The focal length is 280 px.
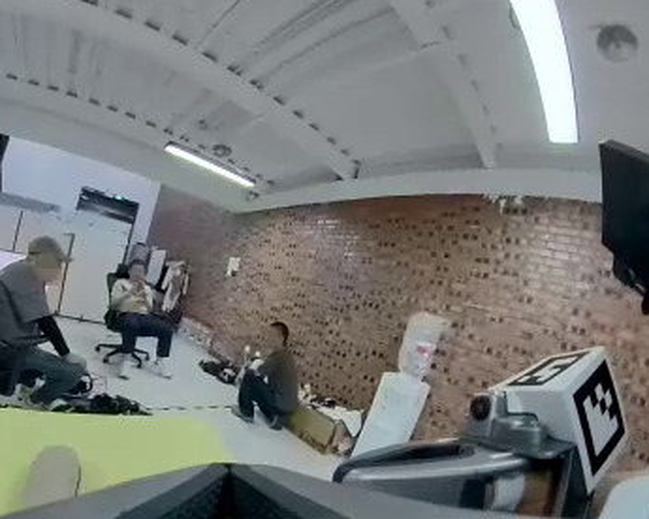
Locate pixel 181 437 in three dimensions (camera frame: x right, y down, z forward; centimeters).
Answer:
(-31.7, 41.8, 52.0)

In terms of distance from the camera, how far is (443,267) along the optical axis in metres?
2.539

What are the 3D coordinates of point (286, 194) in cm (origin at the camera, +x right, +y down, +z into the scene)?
(-50.1, -92.6, 412.3)

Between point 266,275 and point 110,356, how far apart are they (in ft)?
7.525

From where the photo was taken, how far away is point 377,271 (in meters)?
2.917

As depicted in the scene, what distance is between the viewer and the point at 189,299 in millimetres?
5132

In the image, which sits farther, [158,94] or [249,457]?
[158,94]

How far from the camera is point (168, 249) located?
6.432m

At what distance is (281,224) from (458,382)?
2.887 metres

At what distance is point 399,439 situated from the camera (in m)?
1.974

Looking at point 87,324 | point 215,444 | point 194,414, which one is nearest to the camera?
point 215,444

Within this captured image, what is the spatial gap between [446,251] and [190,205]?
223.37 inches

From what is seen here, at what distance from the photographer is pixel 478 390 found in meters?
2.033

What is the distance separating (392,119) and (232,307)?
10.433 feet

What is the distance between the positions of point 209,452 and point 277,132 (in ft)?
10.815

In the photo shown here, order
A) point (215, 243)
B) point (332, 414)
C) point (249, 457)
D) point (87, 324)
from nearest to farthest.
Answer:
point (249, 457), point (332, 414), point (87, 324), point (215, 243)

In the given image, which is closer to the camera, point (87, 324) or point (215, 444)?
point (215, 444)

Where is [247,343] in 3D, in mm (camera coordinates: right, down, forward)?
(-1025, 1142, 3703)

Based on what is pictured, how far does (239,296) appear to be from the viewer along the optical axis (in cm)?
411.3

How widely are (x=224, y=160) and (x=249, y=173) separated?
1.539ft

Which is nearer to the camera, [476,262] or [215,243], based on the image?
[476,262]

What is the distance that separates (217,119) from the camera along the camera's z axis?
9.928ft

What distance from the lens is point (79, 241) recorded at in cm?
349.3
